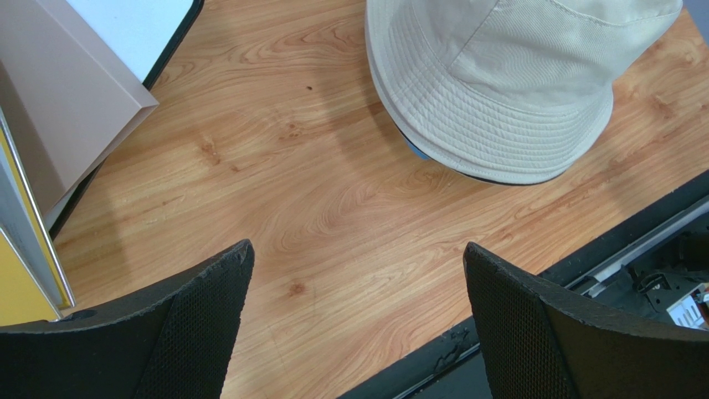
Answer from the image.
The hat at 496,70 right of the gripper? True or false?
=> true
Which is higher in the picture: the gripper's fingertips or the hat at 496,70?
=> the hat at 496,70
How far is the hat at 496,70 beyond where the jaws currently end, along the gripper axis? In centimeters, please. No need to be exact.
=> 16
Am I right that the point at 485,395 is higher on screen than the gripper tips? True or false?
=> false
